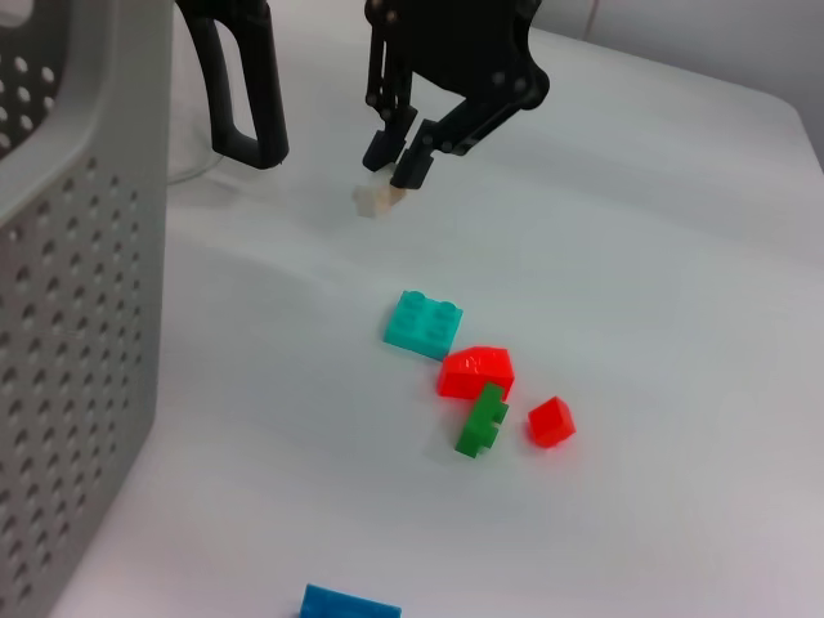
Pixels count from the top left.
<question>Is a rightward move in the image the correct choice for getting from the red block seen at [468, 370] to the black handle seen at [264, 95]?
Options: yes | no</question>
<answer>no</answer>
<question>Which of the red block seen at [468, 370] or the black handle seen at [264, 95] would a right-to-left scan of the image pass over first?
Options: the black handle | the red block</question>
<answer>the red block</answer>
